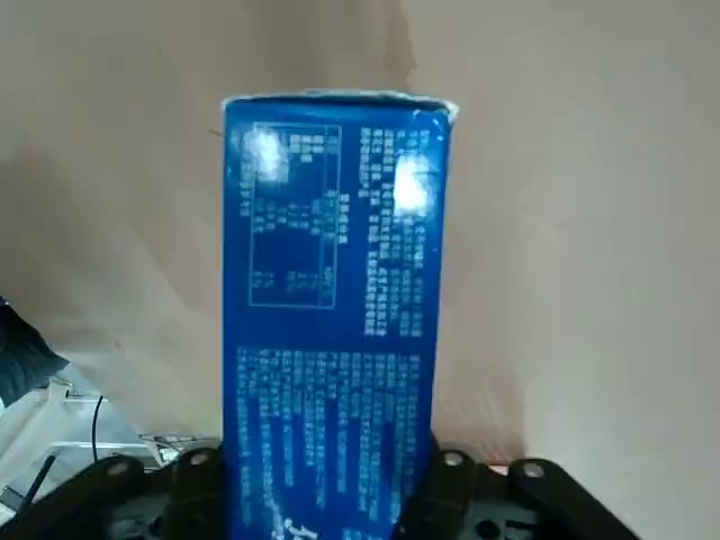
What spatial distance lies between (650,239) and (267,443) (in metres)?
0.454

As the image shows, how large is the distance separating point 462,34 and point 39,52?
16.35 inches

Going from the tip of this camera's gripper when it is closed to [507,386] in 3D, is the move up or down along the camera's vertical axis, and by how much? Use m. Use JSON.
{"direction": "down", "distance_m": 0.102}

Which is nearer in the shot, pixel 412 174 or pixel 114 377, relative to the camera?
pixel 412 174

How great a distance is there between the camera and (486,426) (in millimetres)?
670

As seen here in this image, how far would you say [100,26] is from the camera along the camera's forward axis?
408mm

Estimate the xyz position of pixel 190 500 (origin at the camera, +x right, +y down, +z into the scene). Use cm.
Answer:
(-3.5, 4.5, 8.8)

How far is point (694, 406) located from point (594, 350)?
16.4cm

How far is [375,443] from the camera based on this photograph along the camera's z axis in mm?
104

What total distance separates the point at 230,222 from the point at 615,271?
1.529 feet

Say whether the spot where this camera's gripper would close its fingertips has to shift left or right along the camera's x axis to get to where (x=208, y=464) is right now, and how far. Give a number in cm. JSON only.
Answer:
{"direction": "left", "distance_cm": 2.8}

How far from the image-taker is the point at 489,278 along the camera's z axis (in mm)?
496

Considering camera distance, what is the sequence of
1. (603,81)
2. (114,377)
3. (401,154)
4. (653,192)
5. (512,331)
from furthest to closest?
1. (114,377)
2. (512,331)
3. (653,192)
4. (603,81)
5. (401,154)

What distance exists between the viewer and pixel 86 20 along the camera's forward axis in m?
0.408

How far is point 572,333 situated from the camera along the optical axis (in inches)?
20.56

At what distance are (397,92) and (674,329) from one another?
1.325 ft

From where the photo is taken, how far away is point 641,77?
1.134 feet

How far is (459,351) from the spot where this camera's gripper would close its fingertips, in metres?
0.448

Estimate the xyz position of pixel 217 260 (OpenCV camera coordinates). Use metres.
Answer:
(-0.187, -0.020, 0.565)

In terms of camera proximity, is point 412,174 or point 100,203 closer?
point 412,174

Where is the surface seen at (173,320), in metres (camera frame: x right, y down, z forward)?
(-0.285, 0.067, 0.659)

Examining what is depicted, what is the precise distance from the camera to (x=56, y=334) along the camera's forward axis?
74.9cm

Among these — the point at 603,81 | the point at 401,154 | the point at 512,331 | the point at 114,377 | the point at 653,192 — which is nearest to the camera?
the point at 401,154

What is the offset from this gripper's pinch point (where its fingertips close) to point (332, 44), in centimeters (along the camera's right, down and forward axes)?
(-1.7, -25.2, 22.1)

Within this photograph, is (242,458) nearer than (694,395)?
Yes

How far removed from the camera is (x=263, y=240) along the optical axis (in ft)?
0.326

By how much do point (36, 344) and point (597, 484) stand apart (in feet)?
3.360
